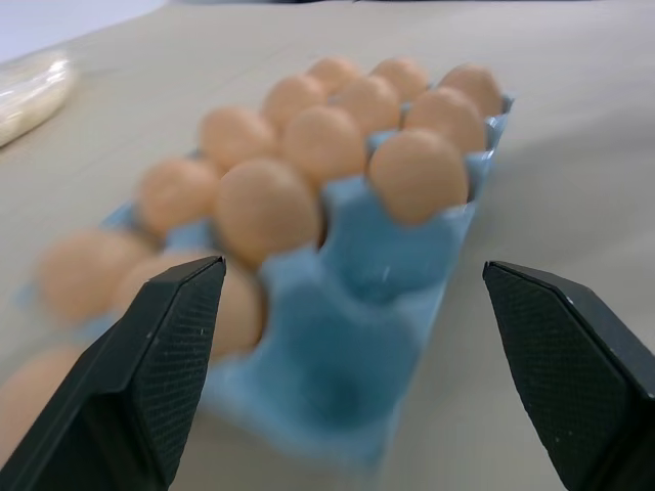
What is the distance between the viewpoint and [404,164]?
0.530 feet

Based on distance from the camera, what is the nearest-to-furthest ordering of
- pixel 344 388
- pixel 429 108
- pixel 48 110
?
1. pixel 344 388
2. pixel 429 108
3. pixel 48 110

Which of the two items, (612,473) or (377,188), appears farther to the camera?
(377,188)

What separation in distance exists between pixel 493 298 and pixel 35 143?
41.3cm

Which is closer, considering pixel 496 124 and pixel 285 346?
pixel 285 346

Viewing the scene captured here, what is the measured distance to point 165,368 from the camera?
6.6 centimetres

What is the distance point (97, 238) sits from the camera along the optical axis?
14.7cm

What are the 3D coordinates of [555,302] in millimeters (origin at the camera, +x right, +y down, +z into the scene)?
(41, 10, 73)

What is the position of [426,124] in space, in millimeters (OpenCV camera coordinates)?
(48, -60, 197)

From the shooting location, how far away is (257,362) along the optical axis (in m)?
0.117

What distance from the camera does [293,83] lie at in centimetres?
22.9

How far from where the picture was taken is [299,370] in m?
0.122

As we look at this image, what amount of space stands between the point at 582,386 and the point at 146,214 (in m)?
0.160

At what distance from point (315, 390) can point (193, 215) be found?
0.088m

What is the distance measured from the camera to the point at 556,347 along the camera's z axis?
72 mm

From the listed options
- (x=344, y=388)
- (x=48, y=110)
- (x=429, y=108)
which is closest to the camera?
(x=344, y=388)

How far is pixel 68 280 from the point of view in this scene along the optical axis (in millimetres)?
139

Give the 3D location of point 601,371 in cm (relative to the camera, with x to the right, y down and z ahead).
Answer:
(4.2, 1.9, 6.1)

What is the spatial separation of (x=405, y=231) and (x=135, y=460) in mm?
120

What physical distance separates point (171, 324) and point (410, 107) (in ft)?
0.594

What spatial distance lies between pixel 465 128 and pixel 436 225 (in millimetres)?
67

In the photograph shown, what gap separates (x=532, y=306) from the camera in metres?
0.080

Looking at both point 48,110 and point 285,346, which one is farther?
point 48,110
